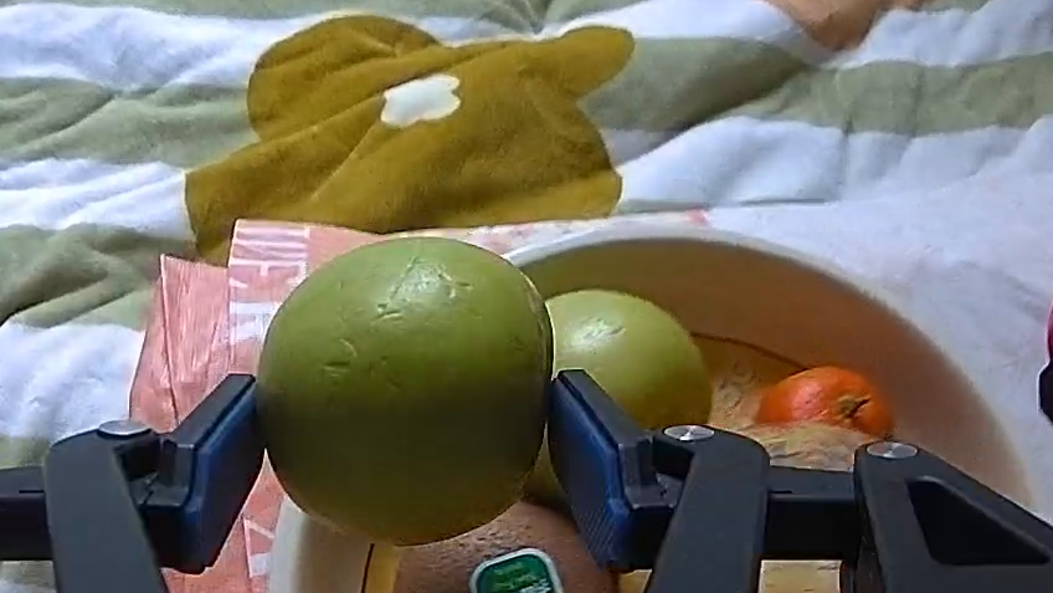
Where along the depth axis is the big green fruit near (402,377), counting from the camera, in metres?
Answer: Close to 0.126 metres.
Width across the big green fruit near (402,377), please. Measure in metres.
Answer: 0.043 metres, roughly.
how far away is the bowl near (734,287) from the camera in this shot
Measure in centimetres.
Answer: Roughly 24.9 centimetres from the viewpoint.
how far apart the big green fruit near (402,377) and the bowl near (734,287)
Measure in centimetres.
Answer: 15.3 centimetres
